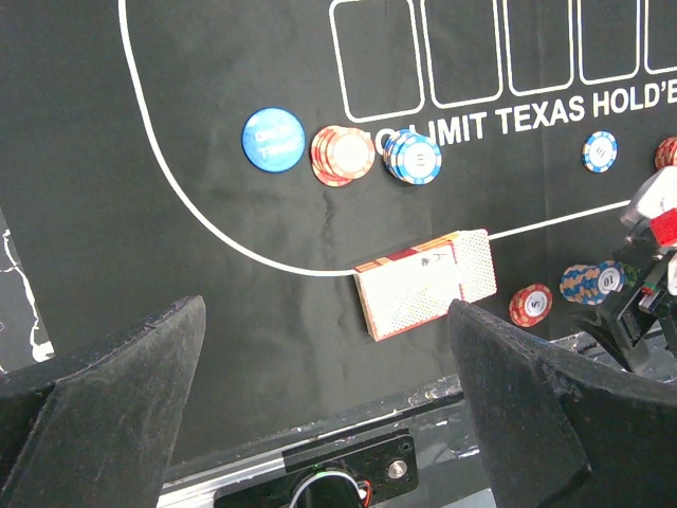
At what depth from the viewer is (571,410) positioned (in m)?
0.074

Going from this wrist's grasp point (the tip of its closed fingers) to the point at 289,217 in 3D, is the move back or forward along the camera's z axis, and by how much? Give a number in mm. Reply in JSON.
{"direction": "forward", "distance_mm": 193}

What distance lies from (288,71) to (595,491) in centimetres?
32.0

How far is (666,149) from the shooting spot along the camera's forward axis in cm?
42.1

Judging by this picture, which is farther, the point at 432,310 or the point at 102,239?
the point at 432,310

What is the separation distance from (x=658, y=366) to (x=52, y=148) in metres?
0.668

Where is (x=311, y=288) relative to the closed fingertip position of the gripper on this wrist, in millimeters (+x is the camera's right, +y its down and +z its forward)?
(-15, 9, 210)

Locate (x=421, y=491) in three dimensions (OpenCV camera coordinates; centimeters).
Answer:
(9.7, 24.9, 43.7)

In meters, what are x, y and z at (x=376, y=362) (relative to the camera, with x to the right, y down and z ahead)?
(0.043, 0.099, 0.391)

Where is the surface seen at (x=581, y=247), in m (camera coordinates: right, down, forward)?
(0.262, -0.011, 0.429)

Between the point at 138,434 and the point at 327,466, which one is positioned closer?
the point at 138,434

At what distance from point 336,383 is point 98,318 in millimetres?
209

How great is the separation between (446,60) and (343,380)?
0.977 ft

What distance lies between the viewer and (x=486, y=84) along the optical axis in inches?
14.39

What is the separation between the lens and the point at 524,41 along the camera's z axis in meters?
0.367

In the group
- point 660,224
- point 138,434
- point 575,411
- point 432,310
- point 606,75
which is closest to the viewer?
point 575,411

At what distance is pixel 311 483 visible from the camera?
0.379 metres

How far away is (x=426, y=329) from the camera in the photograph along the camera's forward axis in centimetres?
39.9

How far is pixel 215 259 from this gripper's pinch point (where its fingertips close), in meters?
0.206

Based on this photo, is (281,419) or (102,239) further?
(281,419)

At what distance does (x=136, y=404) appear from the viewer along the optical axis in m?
0.099

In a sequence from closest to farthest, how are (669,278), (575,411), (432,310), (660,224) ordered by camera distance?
(575,411)
(660,224)
(669,278)
(432,310)

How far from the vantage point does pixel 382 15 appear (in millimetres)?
330

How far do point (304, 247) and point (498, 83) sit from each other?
22.8cm

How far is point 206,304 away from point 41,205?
0.137 m

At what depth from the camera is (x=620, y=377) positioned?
0.080 meters

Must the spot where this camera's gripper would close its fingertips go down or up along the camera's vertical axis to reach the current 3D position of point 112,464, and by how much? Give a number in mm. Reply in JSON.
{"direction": "down", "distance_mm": 27}
